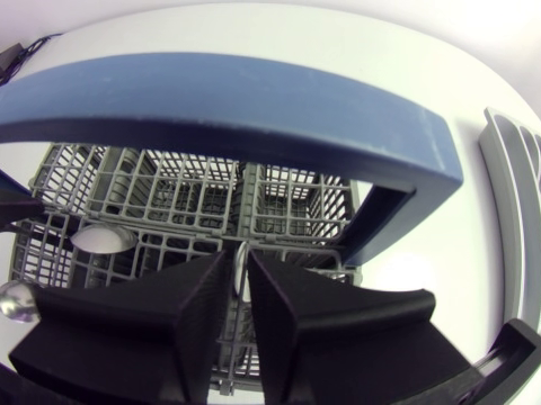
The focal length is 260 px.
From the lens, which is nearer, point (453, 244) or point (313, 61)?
point (453, 244)

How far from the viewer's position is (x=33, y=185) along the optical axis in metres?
0.126

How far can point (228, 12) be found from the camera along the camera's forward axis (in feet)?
1.337

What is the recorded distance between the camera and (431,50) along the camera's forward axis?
393 millimetres

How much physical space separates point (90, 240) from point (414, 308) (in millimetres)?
116

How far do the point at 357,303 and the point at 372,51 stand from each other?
458mm

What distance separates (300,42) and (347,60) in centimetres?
8.5

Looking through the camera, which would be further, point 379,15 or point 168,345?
point 379,15

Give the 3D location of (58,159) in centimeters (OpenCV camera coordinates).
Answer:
(-15.7, -3.1, 14.0)

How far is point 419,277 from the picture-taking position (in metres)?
0.232

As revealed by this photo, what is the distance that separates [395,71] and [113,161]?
420 mm

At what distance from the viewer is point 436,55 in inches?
15.20

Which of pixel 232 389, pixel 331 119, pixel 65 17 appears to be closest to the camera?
pixel 331 119

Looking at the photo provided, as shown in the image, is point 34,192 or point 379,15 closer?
point 34,192

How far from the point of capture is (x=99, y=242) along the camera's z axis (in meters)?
0.092

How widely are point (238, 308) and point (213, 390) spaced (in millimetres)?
152

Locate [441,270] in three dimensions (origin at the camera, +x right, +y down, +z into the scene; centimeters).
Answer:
(19.3, 7.7, 23.4)

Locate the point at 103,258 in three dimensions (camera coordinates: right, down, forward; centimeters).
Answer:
(-9.0, 3.2, 11.7)

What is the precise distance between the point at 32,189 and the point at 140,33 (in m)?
0.439

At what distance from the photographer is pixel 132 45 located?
14.59 inches

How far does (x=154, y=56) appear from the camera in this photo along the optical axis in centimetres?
3.5

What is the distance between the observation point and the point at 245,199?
12.9 cm

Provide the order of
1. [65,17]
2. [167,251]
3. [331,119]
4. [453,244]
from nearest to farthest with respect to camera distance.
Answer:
[331,119] < [167,251] < [453,244] < [65,17]
